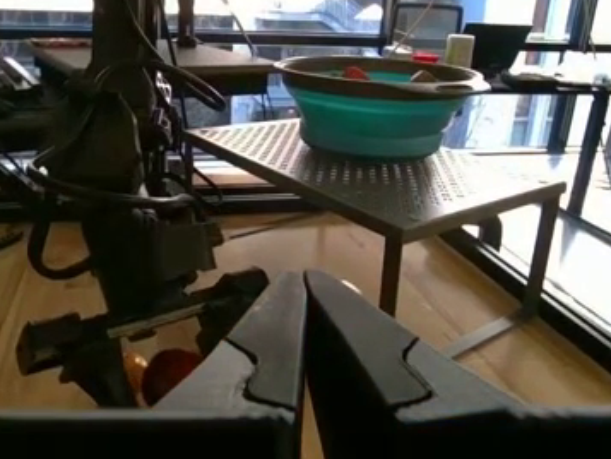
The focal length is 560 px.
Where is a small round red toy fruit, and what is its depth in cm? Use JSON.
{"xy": [172, 365], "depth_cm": 35.9}
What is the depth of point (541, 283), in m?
0.526
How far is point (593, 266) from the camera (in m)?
2.578
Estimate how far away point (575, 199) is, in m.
3.184
